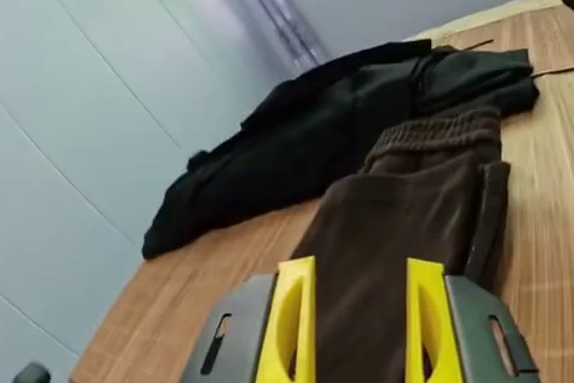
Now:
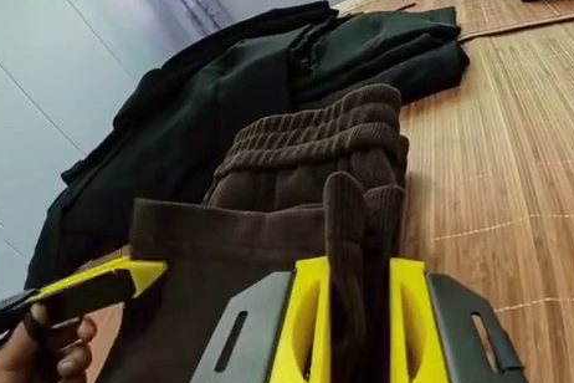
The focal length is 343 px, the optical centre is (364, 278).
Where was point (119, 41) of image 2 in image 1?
[215, 52]
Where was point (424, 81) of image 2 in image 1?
[508, 107]
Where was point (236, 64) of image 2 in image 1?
[367, 82]
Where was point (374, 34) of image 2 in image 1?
[470, 68]
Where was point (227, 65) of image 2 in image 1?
[359, 83]
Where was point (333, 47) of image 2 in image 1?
[440, 76]
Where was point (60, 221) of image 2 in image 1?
[191, 196]
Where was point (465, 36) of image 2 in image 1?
[536, 73]
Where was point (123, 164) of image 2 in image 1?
[263, 151]
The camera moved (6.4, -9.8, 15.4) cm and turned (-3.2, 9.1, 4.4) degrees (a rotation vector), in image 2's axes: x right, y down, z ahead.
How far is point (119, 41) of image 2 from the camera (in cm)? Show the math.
Match in image 1: (215, 52)
Lens distortion: too large to triangulate
Depth ≈ 140.8 cm
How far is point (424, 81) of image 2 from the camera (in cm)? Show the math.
Match in image 1: (508, 107)
Lens distortion: too large to triangulate
Depth ≈ 35.0 cm
